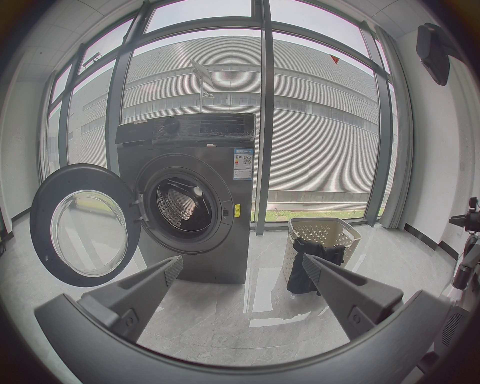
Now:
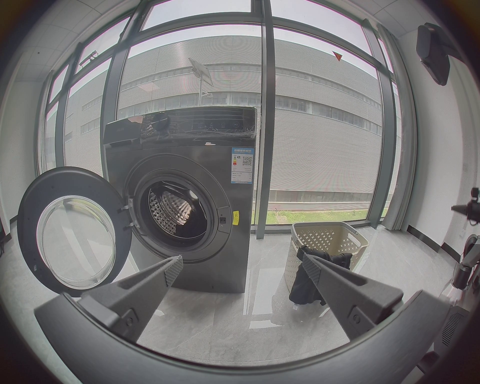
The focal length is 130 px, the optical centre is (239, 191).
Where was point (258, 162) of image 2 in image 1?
[258, 163]
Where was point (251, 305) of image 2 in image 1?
[251, 295]
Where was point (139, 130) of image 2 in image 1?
[151, 132]
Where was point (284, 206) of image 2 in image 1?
[284, 206]
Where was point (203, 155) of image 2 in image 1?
[206, 155]
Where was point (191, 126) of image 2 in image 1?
[198, 130]
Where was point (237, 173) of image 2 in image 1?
[238, 170]
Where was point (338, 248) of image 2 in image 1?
[334, 242]
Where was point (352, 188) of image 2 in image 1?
[348, 187]
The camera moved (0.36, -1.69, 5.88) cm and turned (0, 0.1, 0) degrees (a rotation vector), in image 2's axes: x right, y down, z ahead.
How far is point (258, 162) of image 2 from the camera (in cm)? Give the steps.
Same point in image 1: (258, 163)
Lens distortion: small
Corrected for the turn = (258, 163) rotated by (0, -0.1, 0) degrees = (258, 163)
Parallax in y = 163 − 162 = 1 px, too small to triangulate
Depth by eye ≈ 97.1 cm
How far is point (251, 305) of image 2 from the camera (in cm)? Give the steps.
Same point in image 1: (251, 295)
Lens distortion: too large to triangulate
Depth by eye ≈ 52.3 cm
